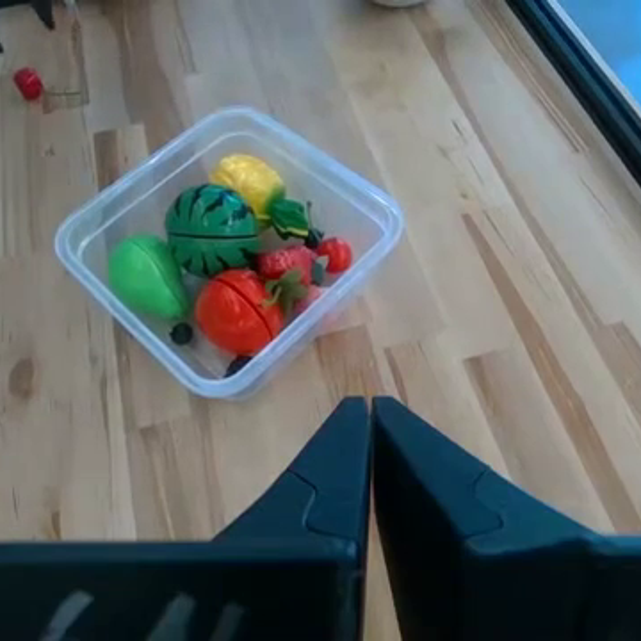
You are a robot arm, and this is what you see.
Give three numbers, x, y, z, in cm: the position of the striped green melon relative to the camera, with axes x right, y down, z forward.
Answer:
(-6.6, -6.3, 36.5)
